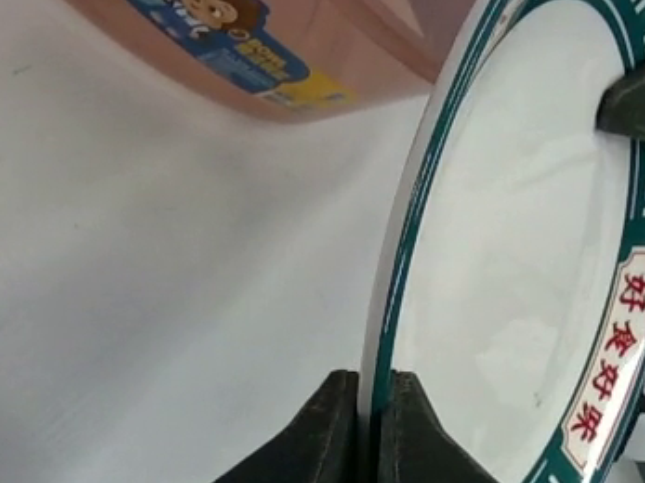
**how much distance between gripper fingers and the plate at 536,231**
Something like 3.5 inches.

